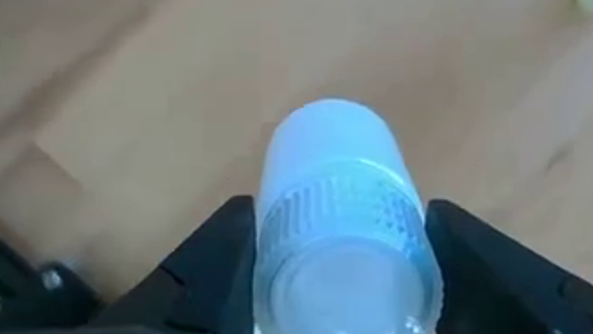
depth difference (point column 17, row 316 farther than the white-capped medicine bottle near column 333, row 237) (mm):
255
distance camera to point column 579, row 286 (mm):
72
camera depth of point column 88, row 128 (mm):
350
